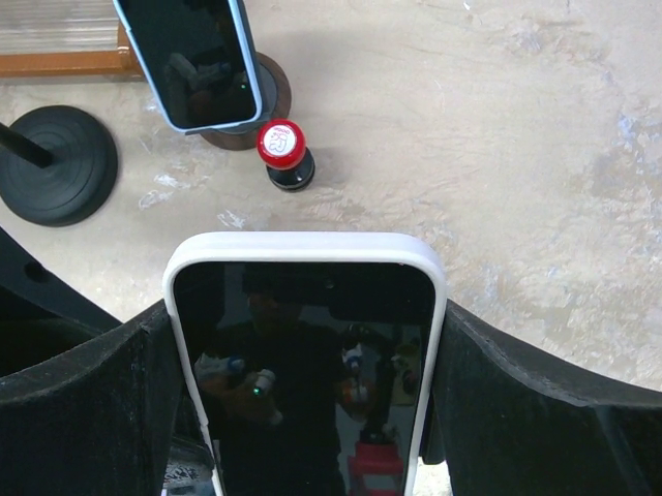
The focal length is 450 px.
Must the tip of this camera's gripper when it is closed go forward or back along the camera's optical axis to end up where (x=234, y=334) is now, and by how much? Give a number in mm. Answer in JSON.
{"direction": "back", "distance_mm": 25}

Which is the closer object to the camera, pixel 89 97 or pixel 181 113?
pixel 181 113

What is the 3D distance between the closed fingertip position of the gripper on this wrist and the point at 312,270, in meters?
0.036

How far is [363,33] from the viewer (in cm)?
41.1

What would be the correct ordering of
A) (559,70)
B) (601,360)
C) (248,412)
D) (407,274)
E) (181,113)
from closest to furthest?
(407,274), (248,412), (181,113), (601,360), (559,70)

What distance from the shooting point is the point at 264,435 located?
14.3 centimetres

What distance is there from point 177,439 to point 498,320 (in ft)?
0.980

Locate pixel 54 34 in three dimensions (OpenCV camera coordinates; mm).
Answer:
(-265, -205, 419)

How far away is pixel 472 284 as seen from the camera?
0.378 meters

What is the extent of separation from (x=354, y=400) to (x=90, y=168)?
0.350 meters

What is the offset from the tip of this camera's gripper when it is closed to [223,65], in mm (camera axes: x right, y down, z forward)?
(-67, -145, 164)

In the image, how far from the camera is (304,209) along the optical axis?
39.1 cm

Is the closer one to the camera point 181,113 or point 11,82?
point 181,113

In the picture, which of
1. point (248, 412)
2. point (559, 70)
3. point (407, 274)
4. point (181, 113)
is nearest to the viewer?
point (407, 274)

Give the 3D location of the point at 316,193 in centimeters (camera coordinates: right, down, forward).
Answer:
(-1.4, -4.7, 39.3)

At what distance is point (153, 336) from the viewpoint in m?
0.108

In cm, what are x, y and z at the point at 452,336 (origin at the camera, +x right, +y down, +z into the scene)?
(3.1, 2.3, 11.6)

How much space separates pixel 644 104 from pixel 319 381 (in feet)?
1.345

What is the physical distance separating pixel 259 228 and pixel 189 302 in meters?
0.273

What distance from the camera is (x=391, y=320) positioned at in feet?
0.400

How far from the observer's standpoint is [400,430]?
141 mm

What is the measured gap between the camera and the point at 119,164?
1.321 feet

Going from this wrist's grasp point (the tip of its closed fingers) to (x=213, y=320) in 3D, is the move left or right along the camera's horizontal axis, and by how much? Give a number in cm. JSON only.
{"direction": "left", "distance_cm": 2.5}

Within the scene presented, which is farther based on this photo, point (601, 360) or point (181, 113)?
point (601, 360)

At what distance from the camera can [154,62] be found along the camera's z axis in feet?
1.012

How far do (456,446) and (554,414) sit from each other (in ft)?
0.170

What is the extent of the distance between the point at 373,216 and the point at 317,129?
9.3 cm
